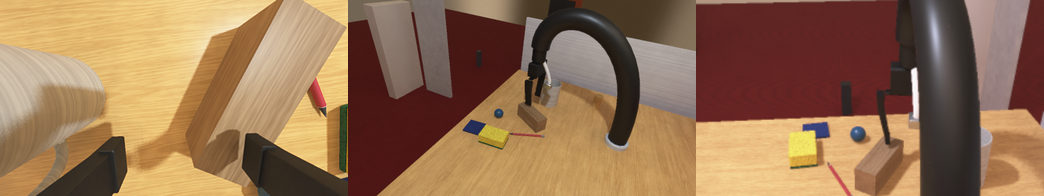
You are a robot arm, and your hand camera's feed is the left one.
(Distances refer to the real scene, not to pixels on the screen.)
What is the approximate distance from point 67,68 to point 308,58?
0.18 metres

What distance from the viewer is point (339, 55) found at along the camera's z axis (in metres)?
0.14

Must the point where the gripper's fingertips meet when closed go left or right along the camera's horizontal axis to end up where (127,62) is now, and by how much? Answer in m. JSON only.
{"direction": "left", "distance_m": 0.060}

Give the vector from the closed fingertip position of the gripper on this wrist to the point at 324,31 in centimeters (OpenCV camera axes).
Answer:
(9.4, -8.2, 0.0)

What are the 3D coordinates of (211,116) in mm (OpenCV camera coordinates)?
(32, 16, 105)

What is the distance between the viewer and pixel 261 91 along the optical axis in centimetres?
8.9

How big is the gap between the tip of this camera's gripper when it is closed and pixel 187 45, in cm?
10.9

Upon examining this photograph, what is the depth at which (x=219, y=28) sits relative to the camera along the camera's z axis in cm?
13.3

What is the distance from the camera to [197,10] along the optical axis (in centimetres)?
12.9

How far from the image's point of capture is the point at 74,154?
153mm

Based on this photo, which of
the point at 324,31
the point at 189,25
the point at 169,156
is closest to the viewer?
the point at 324,31

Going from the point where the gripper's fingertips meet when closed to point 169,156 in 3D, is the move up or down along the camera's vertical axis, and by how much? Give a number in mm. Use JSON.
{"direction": "down", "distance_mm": 38}

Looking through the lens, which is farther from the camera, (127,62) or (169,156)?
(169,156)

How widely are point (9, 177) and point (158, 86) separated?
0.22 m

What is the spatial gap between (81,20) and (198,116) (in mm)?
160

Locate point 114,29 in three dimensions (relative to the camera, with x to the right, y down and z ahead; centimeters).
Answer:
(-6.3, -7.3, 13.0)

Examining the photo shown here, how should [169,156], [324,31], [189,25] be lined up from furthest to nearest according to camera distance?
[169,156], [189,25], [324,31]

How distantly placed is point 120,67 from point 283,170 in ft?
0.50

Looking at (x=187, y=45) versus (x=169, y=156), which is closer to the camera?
(x=187, y=45)

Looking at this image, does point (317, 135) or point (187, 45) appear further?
point (317, 135)

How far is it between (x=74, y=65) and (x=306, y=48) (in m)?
0.18

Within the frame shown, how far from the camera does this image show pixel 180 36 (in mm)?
133

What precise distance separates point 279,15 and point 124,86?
145 mm

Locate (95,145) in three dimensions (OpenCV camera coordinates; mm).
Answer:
(-97, 58, 152)

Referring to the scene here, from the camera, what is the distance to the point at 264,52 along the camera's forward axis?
8.4 cm

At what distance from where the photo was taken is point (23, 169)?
15.4 cm

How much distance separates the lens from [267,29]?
8.2cm
